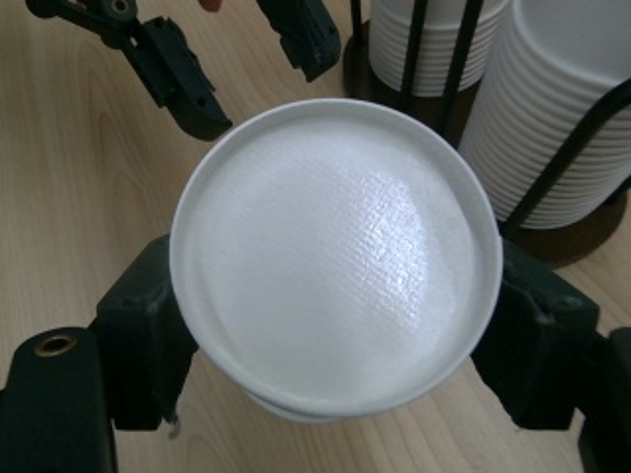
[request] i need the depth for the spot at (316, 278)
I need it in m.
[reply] 0.079 m.
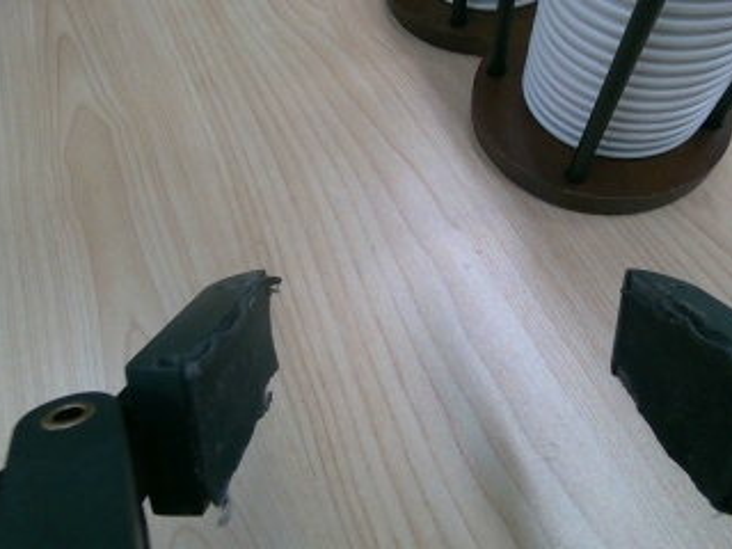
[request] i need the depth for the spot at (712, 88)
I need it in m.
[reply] 0.162 m.
